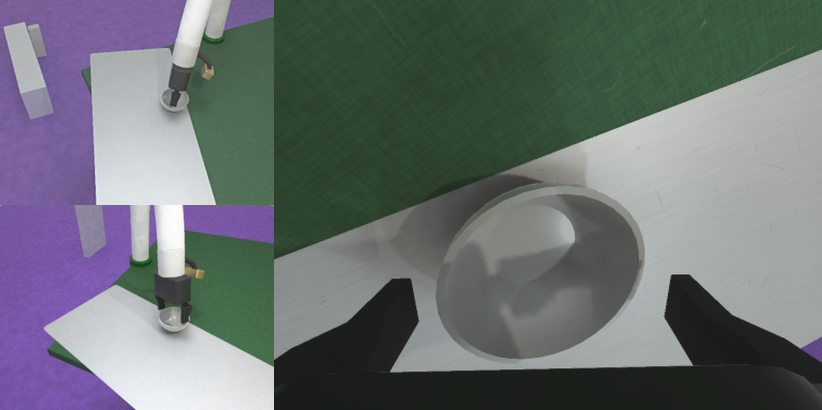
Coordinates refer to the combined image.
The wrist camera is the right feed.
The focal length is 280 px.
What depth would a depth sensor at the camera report for the surface at [610, 361] (inches)? Answer in a sentence.
=> The distance from the camera to the surface at [610, 361] is 8.1 in.
How far does the camera sit from the surface at [377, 191] (inches)? Answer in a sentence.
=> The range from the camera to the surface at [377, 191] is 4.5 in.
Relative to the camera, is the surface at [541, 27] farther off than the bowl at pixel [540, 272]? Yes or no?
=> No
What is the Euclidean distance between the surface at [595, 145] and the bowl at pixel [540, 272] (inches)? Answer in a sentence.
=> The 3D distance between the surface at [595, 145] and the bowl at pixel [540, 272] comes to 2.8 in.
Estimate how far the surface at [610, 361] lies from the surface at [377, 191] in the physical scene. In inches, please. Answer in a sentence.
=> Going straight from the surface at [377, 191] to the surface at [610, 361] covers 7.6 in.
What is the depth value of the surface at [697, 48] (inches)? Answer in a sentence.
=> The surface at [697, 48] is at a depth of 5.1 in.
How far does the surface at [741, 0] lie from the point of view of this shot (inches)? Answer in a sentence.
=> The surface at [741, 0] is at a depth of 5.0 in.
